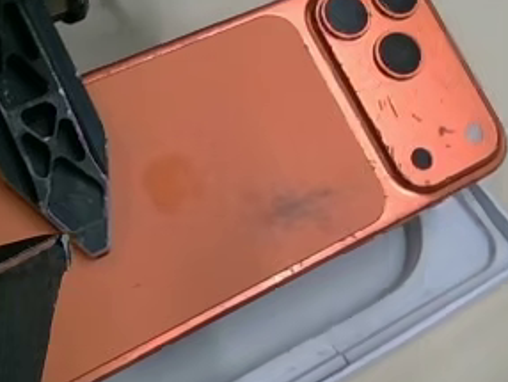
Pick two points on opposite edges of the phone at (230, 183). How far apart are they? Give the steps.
Actual size ~ 7.7 cm
Opposite edges: (158, 46), (282, 282)
Apparent size = sqrt((282 - 158)**2 + (282 - 46)**2) = 267 px
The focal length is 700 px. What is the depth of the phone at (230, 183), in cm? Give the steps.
Depth = focal length * actual size / apparent size = 700 * 7.7 / 267 = 20.2 cm
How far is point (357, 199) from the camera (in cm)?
20.8
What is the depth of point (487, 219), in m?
0.275
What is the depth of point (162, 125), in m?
0.198
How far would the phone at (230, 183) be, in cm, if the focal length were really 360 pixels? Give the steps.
Depth = focal length * actual size / apparent size = 360 * 7.7 / 267 = 10.4 cm
